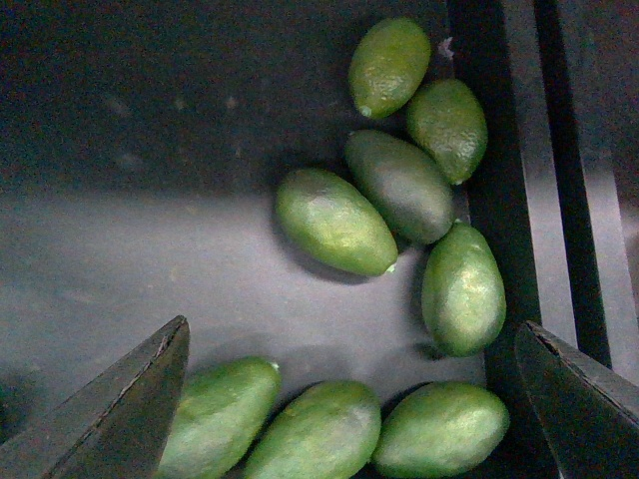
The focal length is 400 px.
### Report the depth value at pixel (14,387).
9.9 inches

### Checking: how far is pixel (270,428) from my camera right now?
9.6 inches

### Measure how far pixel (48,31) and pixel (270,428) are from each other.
12.4 inches

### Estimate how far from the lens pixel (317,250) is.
10.4 inches

